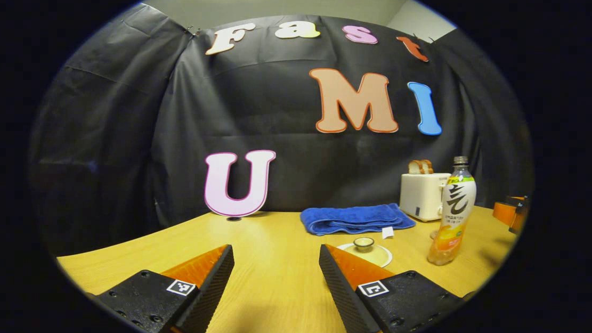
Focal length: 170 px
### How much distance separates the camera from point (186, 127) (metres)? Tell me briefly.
Measured from the camera, point (186, 127) is 0.601 metres away.

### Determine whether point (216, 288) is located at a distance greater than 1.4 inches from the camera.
Yes.

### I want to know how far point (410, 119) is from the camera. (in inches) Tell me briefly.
From the lens, point (410, 119) is about 23.7 inches away.

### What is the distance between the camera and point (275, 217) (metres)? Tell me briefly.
From the lens, point (275, 217) is about 0.585 metres away.

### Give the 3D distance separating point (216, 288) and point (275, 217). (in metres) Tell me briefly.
Going straight from point (216, 288) to point (275, 217) covers 0.529 metres.

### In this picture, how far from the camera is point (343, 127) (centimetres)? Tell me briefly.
From the lens, point (343, 127) is about 60.2 centimetres away.

